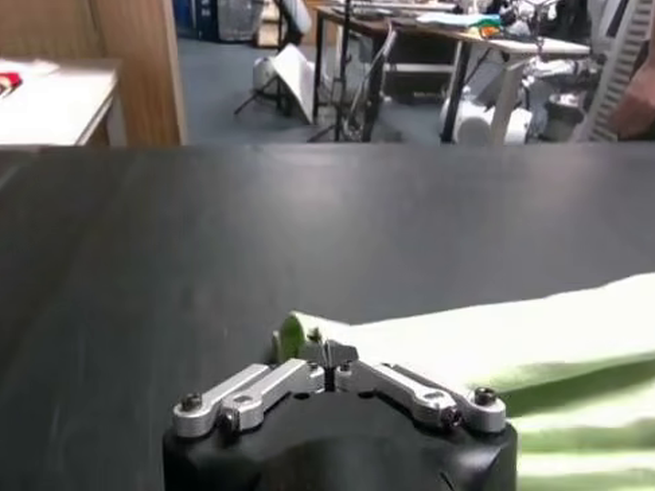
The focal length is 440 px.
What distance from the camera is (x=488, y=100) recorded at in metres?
2.916

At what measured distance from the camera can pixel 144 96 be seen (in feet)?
3.383

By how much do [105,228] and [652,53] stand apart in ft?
3.498

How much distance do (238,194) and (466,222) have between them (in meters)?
0.239

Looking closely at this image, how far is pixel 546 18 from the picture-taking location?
8.389 ft

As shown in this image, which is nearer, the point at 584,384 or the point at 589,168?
the point at 584,384

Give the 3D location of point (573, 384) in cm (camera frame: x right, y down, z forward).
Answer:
(14.8, 8.3, 27.1)

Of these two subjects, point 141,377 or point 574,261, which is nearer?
point 141,377

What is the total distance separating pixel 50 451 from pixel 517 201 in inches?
19.13

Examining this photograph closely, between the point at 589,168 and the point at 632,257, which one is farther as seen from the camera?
the point at 589,168

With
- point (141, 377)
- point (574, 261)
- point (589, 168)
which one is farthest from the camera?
point (589, 168)

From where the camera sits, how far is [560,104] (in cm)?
307.9

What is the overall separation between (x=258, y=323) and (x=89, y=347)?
0.361 ft

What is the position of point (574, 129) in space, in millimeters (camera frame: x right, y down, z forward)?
(1699, -795, 3097)

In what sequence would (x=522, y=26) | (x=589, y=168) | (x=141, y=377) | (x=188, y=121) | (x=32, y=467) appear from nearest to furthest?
(x=32, y=467) → (x=141, y=377) → (x=589, y=168) → (x=522, y=26) → (x=188, y=121)

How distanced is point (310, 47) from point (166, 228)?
14.100ft

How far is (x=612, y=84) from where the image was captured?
4.778ft

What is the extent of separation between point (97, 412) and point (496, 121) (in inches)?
74.08

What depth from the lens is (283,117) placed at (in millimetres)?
3311

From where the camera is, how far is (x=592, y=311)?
28.7cm

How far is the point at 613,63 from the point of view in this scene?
1453 mm

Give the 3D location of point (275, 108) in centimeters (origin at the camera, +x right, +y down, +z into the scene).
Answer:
(-42.0, -108.7, 349.4)

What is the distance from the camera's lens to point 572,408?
0.886 feet
